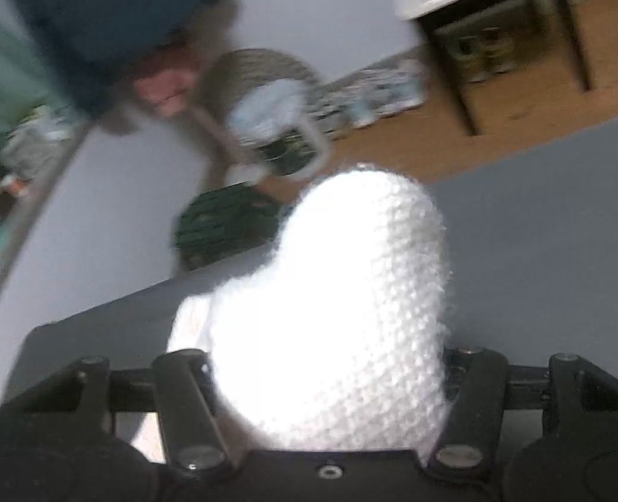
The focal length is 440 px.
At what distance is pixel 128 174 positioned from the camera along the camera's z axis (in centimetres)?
137.2

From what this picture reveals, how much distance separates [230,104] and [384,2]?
2.183 feet

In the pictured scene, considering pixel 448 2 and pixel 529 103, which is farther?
pixel 529 103

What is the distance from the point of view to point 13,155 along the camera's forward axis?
1.199m

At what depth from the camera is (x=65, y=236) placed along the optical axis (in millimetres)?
1101

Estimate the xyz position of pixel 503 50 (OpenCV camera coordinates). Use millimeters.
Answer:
(591, -605, 1139)

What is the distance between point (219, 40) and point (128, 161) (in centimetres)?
55.1

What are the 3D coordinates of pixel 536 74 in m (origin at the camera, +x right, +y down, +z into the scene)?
(0.668, -0.513, 1.089)

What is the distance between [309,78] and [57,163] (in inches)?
36.44

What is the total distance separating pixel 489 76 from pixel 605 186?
109.1 cm

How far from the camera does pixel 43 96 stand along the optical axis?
1129 mm

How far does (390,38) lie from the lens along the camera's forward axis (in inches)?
55.56

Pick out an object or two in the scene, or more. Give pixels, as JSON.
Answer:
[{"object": "woven basket", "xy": [263, 75]}]

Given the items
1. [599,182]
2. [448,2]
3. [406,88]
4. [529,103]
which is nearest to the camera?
[599,182]

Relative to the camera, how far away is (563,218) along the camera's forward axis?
0.290m

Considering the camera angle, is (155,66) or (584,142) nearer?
(584,142)

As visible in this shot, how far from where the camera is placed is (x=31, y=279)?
968 millimetres

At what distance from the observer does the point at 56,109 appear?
1170 mm
